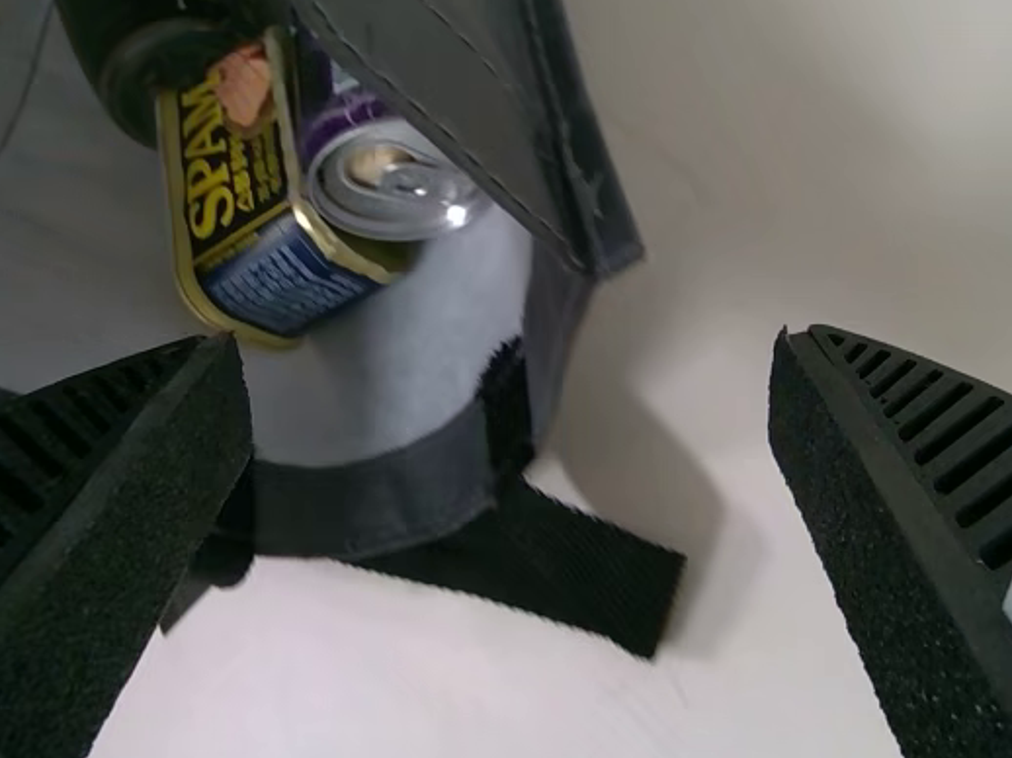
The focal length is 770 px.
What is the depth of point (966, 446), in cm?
8.3
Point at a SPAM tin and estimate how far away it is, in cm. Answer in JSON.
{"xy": [260, 262], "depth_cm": 22.2}
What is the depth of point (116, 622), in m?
0.078
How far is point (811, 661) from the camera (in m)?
0.170
